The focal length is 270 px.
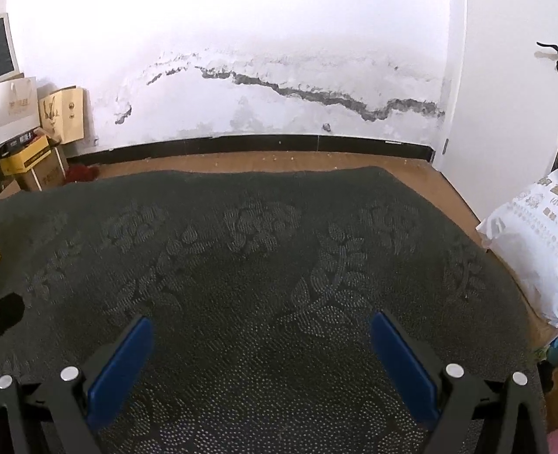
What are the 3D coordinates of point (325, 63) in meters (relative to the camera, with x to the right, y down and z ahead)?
(0.259, -0.883, 1.249)

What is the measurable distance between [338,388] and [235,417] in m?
0.07

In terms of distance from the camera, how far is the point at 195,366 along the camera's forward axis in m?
0.17

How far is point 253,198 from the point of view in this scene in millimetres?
348

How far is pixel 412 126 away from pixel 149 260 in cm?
169.2

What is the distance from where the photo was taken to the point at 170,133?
1428mm

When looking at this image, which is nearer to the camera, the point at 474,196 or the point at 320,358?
the point at 320,358

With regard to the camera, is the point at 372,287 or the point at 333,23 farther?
the point at 333,23

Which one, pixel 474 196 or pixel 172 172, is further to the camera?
pixel 474 196

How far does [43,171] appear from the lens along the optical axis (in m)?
1.03

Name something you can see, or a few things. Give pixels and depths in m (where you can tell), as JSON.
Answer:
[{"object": "white wall", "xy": [262, 64], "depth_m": 1.242}, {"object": "white printed plastic bag", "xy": [546, 243]}]

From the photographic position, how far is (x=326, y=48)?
1194 mm

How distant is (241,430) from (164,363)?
0.08 metres

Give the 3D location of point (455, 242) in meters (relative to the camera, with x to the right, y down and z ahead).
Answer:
(0.230, 0.017, 0.294)

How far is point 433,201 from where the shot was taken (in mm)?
1212

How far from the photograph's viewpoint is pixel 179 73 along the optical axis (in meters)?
1.22

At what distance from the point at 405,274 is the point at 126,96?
163.0 centimetres

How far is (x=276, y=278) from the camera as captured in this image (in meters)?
0.24
